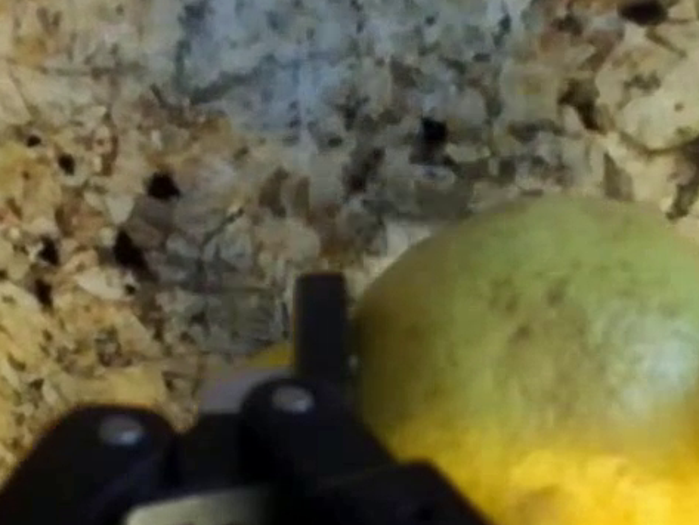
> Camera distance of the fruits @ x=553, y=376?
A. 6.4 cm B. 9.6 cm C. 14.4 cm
C.
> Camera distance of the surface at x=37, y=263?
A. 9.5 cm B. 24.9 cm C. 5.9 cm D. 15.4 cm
B.
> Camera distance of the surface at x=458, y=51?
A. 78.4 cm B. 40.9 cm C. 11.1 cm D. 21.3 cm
D.
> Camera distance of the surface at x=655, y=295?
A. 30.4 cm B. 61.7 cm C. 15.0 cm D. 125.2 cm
C.
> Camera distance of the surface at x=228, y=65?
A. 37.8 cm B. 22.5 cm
B.
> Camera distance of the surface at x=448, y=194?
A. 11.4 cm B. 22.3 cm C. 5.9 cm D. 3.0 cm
B.
